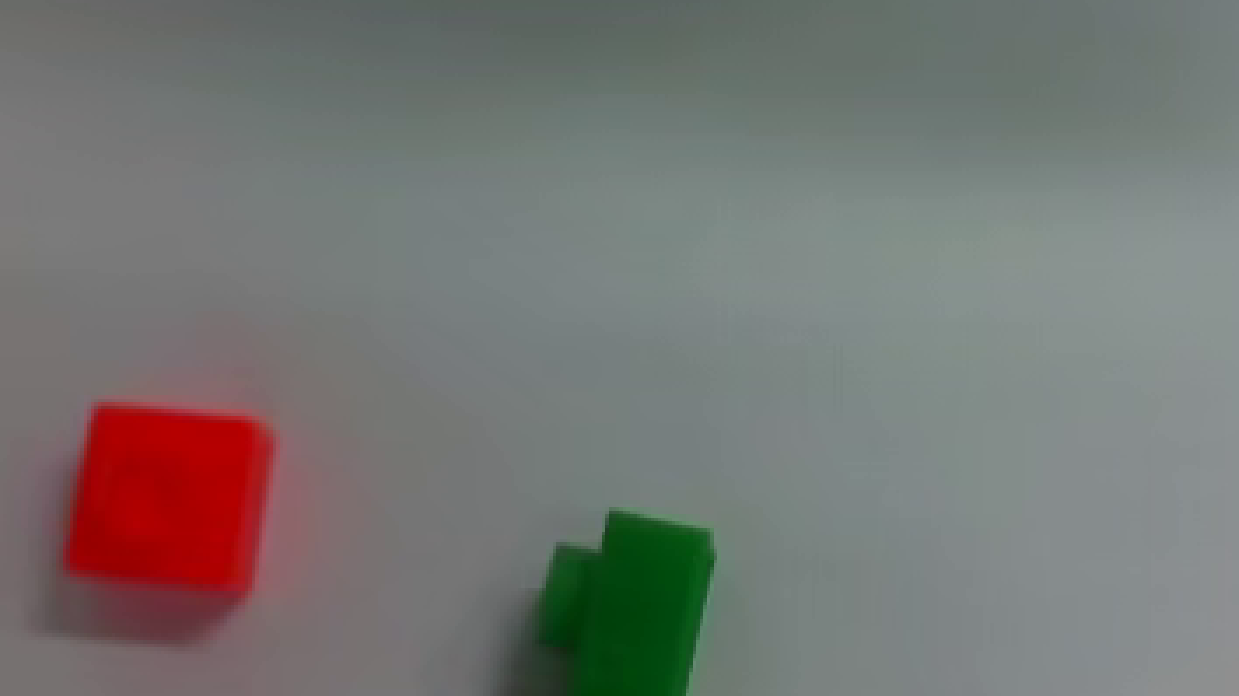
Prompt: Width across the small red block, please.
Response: About 1.8 centimeters.

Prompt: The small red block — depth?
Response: About 19.9 centimeters.

